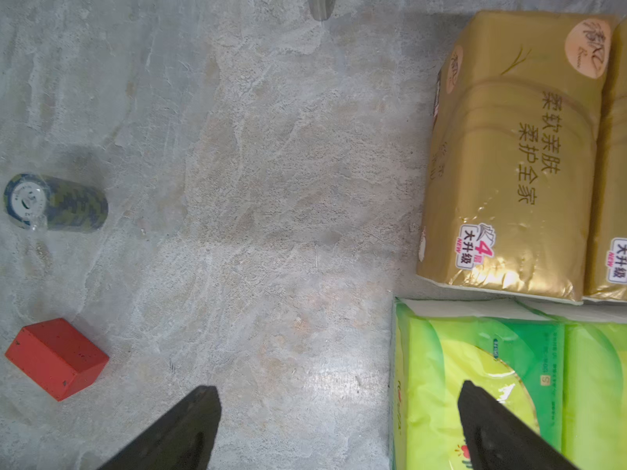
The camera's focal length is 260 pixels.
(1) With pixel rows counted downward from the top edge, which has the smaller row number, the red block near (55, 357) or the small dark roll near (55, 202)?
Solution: the small dark roll
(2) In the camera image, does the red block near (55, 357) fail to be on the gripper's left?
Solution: no
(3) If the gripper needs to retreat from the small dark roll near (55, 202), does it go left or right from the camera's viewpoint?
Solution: right
